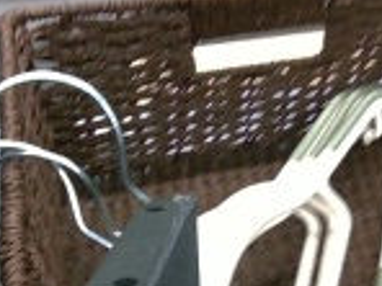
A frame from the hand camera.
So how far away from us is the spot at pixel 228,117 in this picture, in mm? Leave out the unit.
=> 360
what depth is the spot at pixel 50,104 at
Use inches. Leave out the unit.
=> 12.8
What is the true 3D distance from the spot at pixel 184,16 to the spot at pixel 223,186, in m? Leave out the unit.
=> 0.108
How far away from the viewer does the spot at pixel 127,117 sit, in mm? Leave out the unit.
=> 344
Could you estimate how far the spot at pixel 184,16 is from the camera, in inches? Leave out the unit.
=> 12.1
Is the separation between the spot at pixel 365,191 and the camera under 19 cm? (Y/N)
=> N
